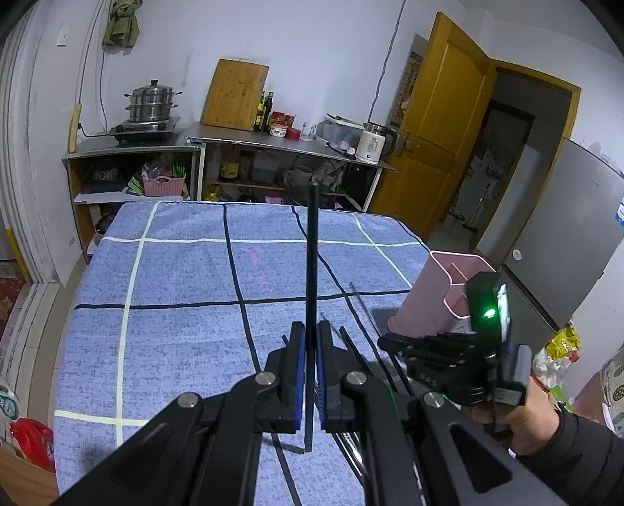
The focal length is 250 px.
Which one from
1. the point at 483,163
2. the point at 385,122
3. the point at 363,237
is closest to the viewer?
the point at 363,237

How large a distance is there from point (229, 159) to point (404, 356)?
4.703 feet

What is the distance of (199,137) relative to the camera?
0.97m

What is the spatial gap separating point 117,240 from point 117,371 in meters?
0.26

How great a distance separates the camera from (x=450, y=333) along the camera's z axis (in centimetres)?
25.6

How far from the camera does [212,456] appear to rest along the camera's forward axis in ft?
0.14

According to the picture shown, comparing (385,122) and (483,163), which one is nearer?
(385,122)

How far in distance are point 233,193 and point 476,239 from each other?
2907 mm

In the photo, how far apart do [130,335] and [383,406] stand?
11.62 inches

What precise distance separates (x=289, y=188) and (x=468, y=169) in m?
2.85

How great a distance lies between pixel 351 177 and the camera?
1.73 m

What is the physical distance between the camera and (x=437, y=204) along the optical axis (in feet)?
6.28

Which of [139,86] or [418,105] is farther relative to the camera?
[418,105]

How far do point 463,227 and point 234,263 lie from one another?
3.91 meters

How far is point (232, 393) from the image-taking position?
67 mm

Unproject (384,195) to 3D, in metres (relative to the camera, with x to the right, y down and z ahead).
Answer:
(0.492, -0.393, 1.645)

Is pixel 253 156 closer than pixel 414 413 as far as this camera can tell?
No

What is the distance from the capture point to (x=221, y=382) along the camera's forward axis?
0.23 metres

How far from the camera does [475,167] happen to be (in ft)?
9.75

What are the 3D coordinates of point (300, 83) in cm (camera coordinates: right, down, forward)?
(-7.0, -107.4, 133.0)

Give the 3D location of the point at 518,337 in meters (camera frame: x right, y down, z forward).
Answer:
(1.024, 0.402, 0.876)

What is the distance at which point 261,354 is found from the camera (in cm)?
27.6

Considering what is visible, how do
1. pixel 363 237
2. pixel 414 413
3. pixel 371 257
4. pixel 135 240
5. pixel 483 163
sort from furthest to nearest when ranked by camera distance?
pixel 483 163, pixel 363 237, pixel 371 257, pixel 135 240, pixel 414 413
